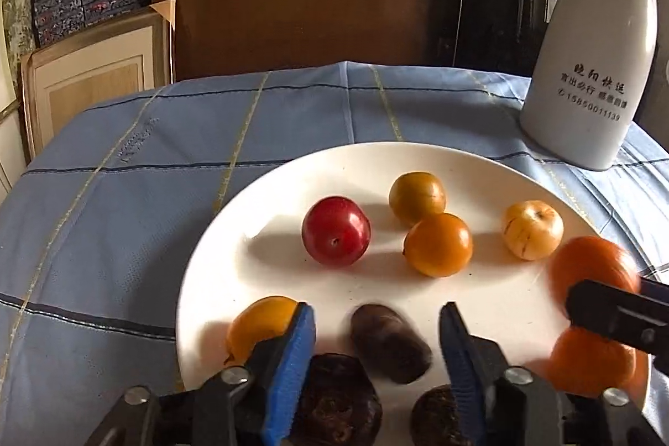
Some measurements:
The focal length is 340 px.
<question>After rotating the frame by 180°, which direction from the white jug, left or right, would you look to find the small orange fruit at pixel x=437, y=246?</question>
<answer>Right</answer>
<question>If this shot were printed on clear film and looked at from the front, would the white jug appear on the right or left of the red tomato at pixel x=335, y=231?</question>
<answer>Right</answer>
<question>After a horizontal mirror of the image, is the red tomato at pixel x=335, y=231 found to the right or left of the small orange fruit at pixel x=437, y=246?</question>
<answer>Right</answer>
